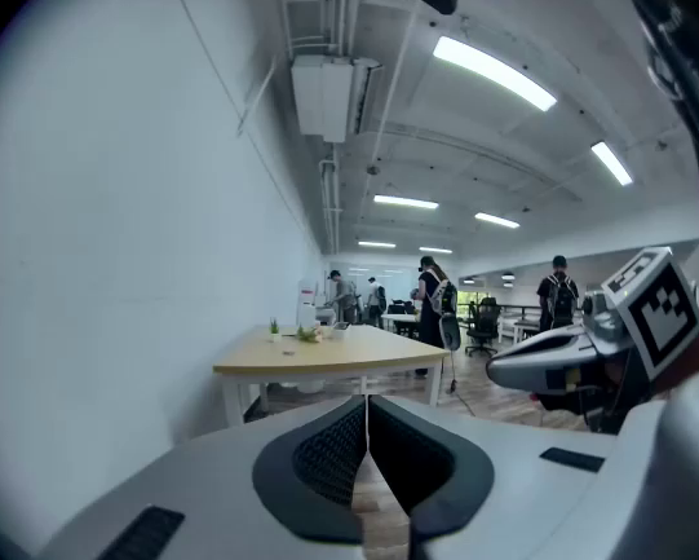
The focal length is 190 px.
Operator: Compute the depth of point column 248, row 321 in camera coordinates. Round it.
Robot: It's 148 centimeters away.
Operator: How far do you reckon point column 248, row 321 is from point column 394, row 140? Round it.
Robot: Estimated: 342 centimeters.
Operator: Is distance camera to point column 252, row 380 smaller than 40 centimeters? Return a boolean.
Robot: False
Operator: Between point column 262, row 190 and point column 406, row 379, what's closest to the camera?
Robot: I'd say point column 262, row 190.
Operator: Let me check the distance from point column 262, row 190 to point column 469, row 177. Round it.
Robot: Roughly 408 centimeters.
Operator: Point column 394, row 140 — depth? Round it.
Robot: Estimated at 292 centimeters.
Operator: When you look at this photo, can you tell me which of the two, point column 469, row 177 or point column 286, row 241, is positioned farther away from the camera that took it?
Robot: I think point column 469, row 177.
Operator: Tell me the distance between point column 252, row 380 and point column 286, row 241. Round it.
Robot: They're about 224 centimeters apart.
